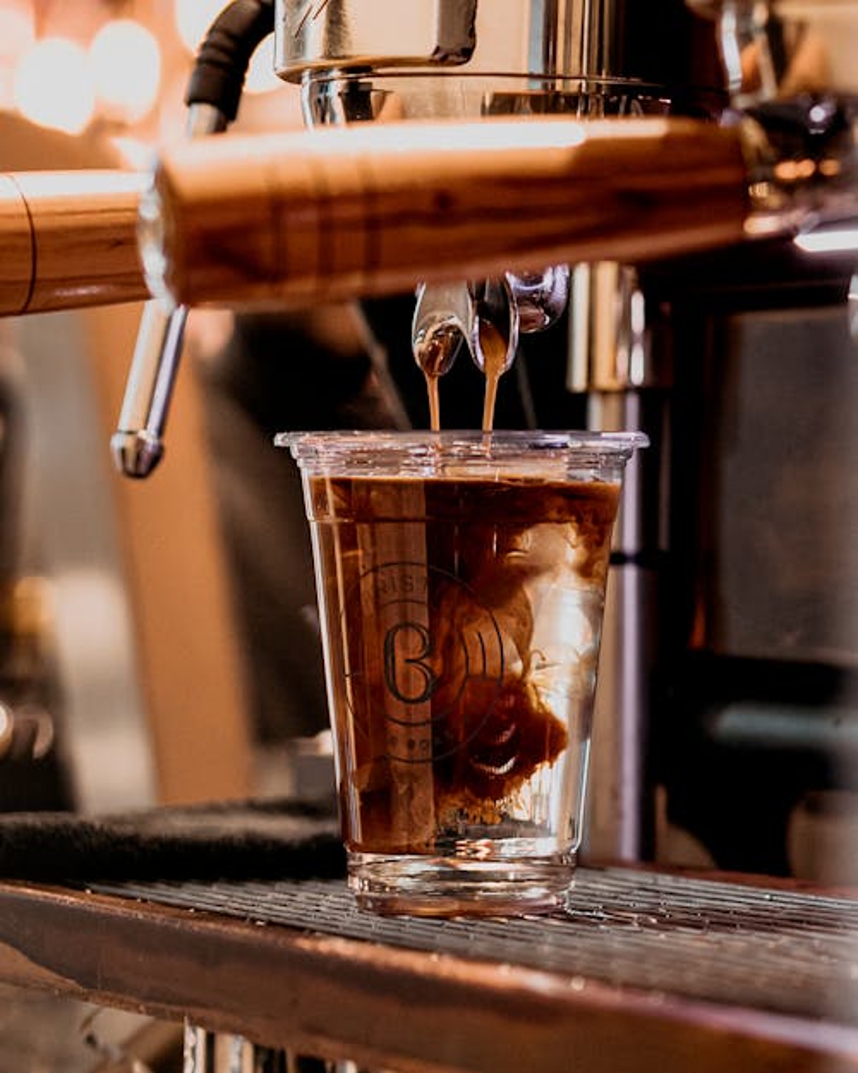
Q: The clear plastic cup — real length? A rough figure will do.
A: 5 inches.
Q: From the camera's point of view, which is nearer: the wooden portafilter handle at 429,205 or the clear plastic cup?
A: The wooden portafilter handle.
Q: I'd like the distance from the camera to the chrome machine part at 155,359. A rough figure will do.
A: 32 inches.
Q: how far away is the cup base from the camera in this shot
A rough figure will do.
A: 29 inches.
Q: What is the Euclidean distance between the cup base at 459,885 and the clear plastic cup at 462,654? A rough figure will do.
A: 2 inches.
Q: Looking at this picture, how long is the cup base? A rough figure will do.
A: 2 inches.
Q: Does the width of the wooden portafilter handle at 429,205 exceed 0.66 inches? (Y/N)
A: Y.
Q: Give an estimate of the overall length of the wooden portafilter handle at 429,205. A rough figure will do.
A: 5 inches.
